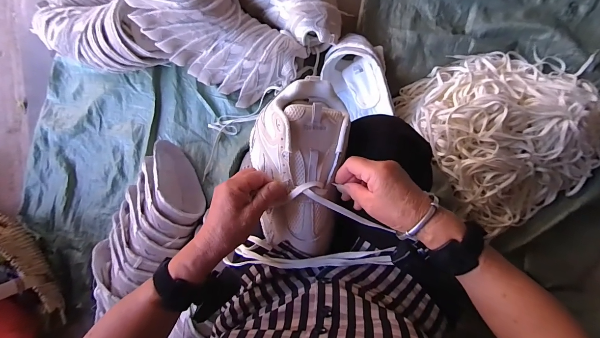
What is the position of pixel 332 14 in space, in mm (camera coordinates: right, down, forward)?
(79, -373, 704)

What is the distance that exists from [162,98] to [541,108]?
0.961m

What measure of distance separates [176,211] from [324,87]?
0.522 meters

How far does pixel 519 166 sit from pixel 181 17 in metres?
0.858

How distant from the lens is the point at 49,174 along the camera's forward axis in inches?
35.22

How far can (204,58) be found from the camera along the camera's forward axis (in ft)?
2.439

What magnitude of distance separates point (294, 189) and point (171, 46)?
56.1 cm

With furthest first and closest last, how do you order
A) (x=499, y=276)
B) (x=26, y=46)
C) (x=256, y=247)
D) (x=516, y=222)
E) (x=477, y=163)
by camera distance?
1. (x=26, y=46)
2. (x=516, y=222)
3. (x=477, y=163)
4. (x=256, y=247)
5. (x=499, y=276)

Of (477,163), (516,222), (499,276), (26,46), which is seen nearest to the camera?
(499,276)

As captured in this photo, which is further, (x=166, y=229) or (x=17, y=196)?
(x=17, y=196)

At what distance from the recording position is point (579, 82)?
2.444 ft

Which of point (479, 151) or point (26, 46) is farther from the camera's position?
point (26, 46)

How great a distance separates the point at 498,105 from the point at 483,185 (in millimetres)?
196

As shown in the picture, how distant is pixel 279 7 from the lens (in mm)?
710

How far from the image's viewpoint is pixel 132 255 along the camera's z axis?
71.7 cm

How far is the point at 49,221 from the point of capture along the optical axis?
87.8 cm

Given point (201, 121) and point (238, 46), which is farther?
point (201, 121)

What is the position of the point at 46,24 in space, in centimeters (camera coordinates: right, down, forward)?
(-66.5, -37.8, 76.7)

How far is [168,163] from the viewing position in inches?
32.88

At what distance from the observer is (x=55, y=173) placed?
0.896 meters

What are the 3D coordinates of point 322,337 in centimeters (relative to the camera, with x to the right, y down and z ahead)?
(2.2, 16.0, 27.7)

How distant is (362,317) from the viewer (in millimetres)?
314

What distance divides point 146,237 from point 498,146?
33.25 inches
